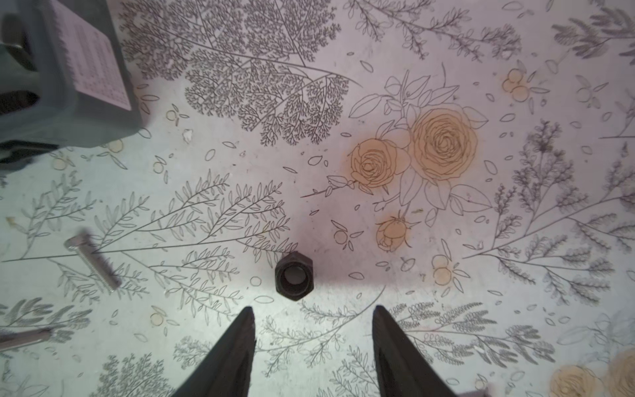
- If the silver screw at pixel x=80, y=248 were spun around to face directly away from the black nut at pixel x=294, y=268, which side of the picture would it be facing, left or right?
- left
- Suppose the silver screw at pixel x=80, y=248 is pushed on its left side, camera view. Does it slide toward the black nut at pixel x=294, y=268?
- yes
